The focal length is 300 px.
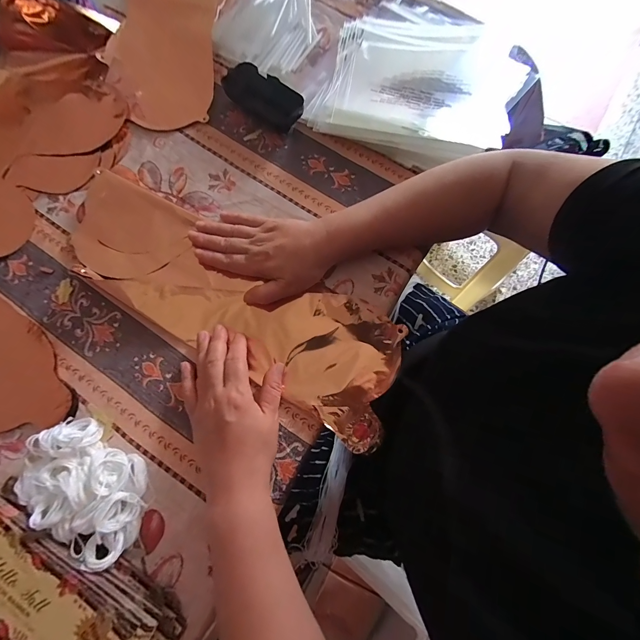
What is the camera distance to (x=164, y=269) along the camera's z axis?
0.34m

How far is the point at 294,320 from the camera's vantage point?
329mm

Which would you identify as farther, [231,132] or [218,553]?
[231,132]

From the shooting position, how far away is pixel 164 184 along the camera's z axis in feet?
1.21

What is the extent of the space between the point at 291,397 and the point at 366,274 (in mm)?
162

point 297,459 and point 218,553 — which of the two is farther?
point 297,459

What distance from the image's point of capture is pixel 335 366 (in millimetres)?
313

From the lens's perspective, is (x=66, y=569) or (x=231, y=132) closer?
(x=66, y=569)

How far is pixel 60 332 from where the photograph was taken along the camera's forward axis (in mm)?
318

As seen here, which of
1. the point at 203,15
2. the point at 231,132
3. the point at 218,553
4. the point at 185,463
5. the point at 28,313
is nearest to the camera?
the point at 218,553

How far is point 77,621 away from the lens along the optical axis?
22.5 centimetres

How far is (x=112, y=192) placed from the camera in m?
0.35

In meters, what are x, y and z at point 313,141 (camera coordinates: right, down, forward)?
(-0.008, -0.233, 0.389)

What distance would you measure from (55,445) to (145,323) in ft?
0.43

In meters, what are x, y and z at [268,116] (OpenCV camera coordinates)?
(-0.067, -0.266, 0.389)

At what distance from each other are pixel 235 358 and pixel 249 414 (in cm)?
5.5

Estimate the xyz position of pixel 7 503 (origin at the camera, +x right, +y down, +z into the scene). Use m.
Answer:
(-0.268, 0.157, 0.255)

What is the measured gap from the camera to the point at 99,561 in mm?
245

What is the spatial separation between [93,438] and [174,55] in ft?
1.63

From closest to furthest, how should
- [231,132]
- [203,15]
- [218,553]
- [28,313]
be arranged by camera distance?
[218,553]
[28,313]
[231,132]
[203,15]

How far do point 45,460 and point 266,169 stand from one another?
14.97 inches

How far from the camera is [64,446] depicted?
0.27 m

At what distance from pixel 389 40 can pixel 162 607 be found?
2.303 ft
